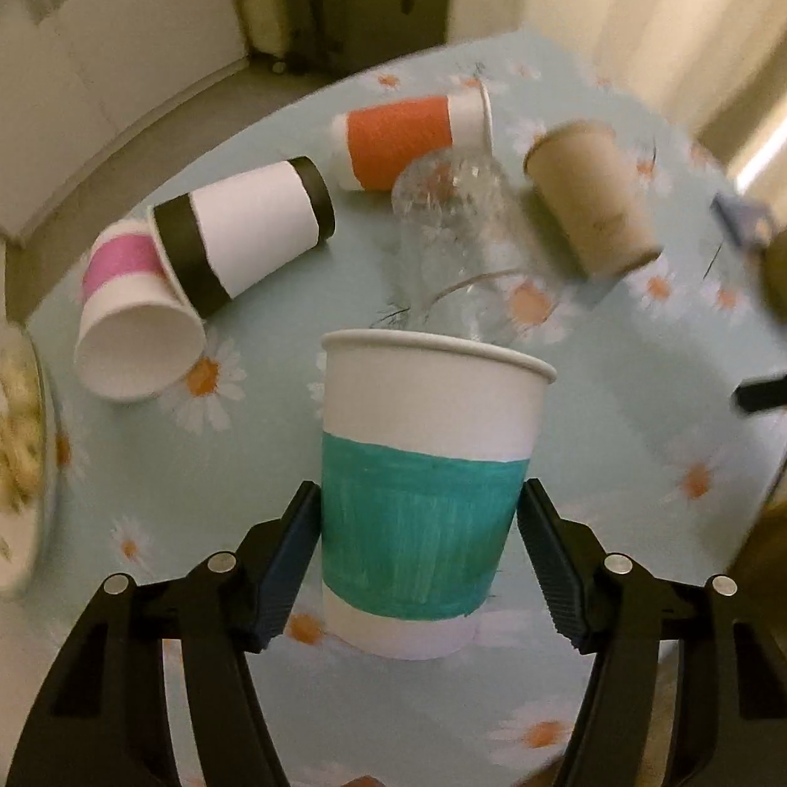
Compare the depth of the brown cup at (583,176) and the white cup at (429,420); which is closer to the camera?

white cup

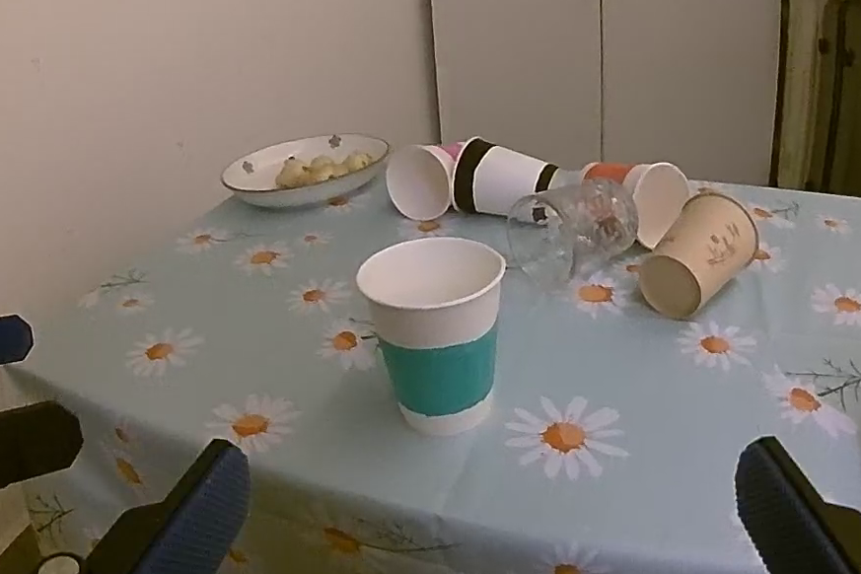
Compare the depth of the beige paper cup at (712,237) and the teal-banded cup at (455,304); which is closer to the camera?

teal-banded cup

